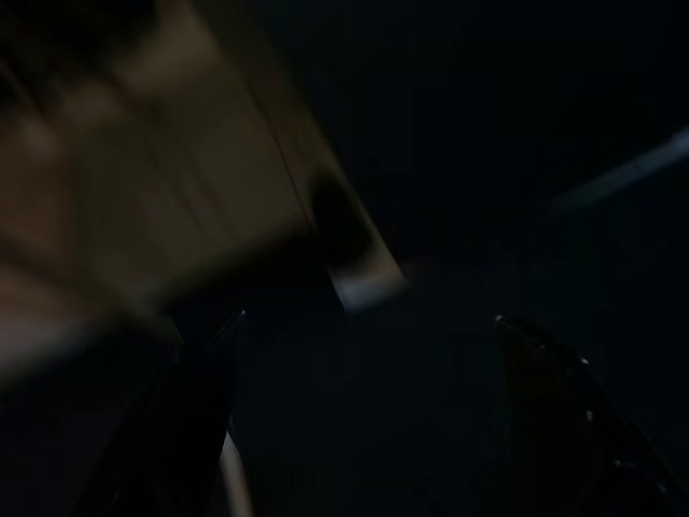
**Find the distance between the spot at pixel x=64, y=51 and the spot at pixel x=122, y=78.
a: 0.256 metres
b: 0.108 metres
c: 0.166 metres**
b

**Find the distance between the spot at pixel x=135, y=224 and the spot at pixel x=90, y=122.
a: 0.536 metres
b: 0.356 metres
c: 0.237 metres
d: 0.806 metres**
c

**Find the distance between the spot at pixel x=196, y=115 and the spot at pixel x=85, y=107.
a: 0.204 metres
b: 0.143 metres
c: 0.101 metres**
a

